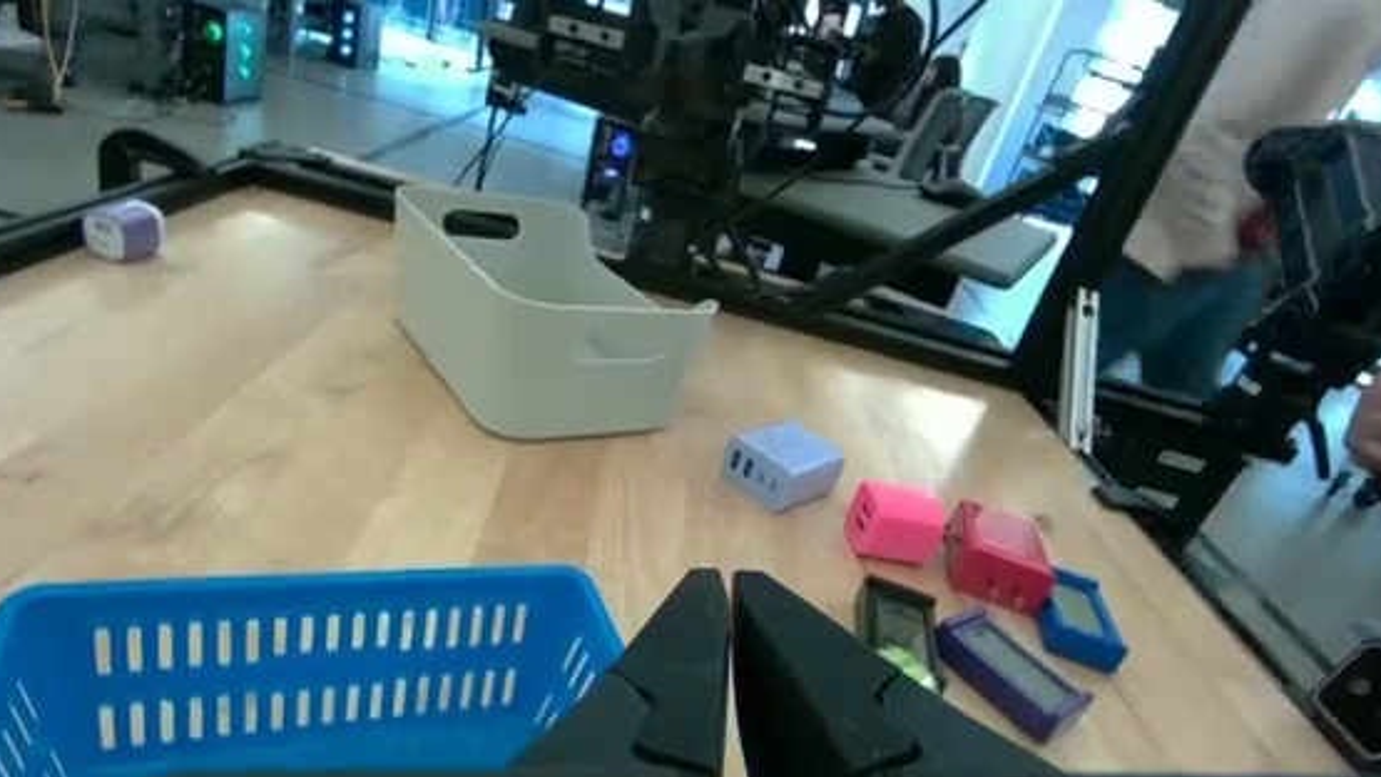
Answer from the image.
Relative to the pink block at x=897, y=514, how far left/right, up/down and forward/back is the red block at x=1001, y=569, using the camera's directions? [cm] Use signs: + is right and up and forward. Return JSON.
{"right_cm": 5.3, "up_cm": -2.8, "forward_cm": -0.4}
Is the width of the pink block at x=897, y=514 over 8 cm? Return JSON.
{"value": false}
